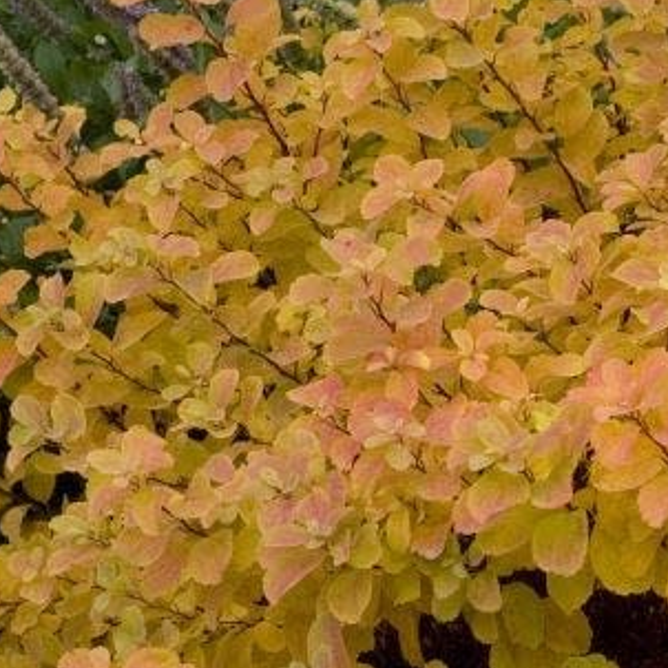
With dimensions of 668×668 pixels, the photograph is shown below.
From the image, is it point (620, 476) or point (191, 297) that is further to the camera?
point (191, 297)

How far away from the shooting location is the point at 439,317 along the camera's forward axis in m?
1.68

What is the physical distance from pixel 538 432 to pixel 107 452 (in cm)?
47

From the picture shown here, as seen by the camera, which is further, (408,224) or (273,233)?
(273,233)

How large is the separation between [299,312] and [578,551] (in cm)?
63

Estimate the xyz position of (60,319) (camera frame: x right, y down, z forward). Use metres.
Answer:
(-0.32, -0.02, 2.03)

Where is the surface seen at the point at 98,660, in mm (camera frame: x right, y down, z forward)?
(-219, 303, 1583)

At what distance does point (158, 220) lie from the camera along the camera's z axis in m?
1.98

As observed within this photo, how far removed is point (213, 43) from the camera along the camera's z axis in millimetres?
2213

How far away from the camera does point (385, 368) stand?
64.1 inches

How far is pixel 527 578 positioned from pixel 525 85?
0.58 meters

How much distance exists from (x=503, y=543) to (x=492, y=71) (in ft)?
2.45

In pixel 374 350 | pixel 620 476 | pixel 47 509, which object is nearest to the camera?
pixel 620 476

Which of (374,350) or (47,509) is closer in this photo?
(374,350)

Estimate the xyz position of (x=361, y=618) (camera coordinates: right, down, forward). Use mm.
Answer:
(26, 264, 1586)

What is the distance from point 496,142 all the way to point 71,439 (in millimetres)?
643

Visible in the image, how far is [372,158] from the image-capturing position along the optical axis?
87.5 inches

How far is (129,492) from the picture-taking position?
5.48 ft

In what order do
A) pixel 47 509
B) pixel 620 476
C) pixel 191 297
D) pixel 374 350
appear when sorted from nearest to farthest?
pixel 620 476 → pixel 374 350 → pixel 191 297 → pixel 47 509

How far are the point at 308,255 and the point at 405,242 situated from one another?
1.49 ft

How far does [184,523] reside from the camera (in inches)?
66.5

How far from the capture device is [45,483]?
2.37 metres

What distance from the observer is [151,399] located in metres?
2.08
